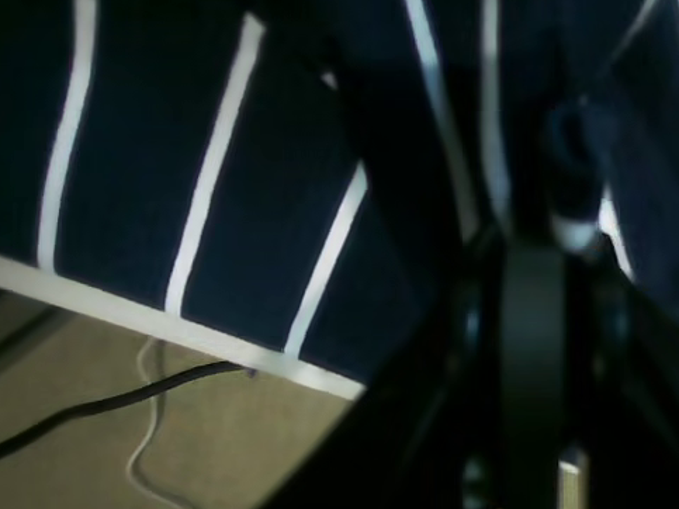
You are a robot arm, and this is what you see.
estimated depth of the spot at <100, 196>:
179 mm
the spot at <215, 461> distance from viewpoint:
1156 mm
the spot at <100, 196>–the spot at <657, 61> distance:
114 mm
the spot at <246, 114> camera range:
163 mm
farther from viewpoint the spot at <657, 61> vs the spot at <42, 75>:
the spot at <42, 75>
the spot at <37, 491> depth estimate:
1264 mm
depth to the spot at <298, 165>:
163 mm
